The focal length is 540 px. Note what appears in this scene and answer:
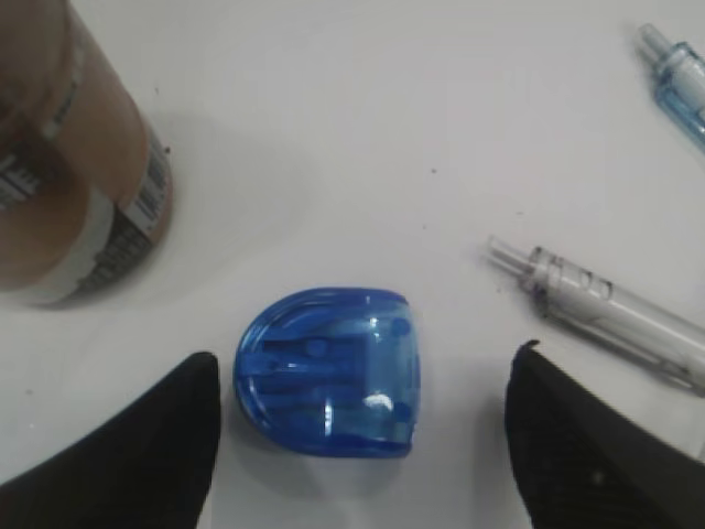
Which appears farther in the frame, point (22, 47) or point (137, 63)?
point (137, 63)

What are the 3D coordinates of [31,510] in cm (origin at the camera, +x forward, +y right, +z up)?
(6.4, -3.8, -3.1)

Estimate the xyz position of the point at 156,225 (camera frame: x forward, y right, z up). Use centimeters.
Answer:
(14.0, -5.1, 0.5)

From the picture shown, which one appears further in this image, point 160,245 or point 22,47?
point 160,245

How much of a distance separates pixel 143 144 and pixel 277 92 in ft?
0.166

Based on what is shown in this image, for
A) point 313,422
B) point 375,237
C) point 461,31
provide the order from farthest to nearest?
point 461,31 → point 375,237 → point 313,422

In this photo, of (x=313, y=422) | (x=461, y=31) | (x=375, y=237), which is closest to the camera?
(x=313, y=422)

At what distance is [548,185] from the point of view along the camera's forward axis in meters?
0.150

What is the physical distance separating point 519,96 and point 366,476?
11.3 centimetres

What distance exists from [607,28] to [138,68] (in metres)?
0.146

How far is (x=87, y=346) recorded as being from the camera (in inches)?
5.51

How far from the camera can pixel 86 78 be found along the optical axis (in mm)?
103

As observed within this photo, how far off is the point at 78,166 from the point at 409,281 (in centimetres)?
8.1

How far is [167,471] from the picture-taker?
91 mm

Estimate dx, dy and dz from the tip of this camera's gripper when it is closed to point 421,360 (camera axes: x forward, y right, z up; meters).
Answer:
(0.014, 0.015, 0.003)

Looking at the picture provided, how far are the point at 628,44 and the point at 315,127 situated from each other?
0.098 meters

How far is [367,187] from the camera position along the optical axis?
15.2cm

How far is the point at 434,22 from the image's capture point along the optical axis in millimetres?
172

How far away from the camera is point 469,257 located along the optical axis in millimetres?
144

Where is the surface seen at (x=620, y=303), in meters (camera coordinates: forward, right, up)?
(0.128, 0.062, -0.013)

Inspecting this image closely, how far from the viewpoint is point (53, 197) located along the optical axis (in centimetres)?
10.4

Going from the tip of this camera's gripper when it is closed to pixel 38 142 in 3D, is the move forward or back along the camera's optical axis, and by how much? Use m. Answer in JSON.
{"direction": "back", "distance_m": 0.026}

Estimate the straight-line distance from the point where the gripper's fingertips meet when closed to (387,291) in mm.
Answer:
26

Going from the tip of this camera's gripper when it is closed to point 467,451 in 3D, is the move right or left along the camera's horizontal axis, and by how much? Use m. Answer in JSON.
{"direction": "right", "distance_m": 0.024}

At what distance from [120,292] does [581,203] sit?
126 millimetres

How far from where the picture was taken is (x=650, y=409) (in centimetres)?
12.8

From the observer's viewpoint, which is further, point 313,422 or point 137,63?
point 137,63
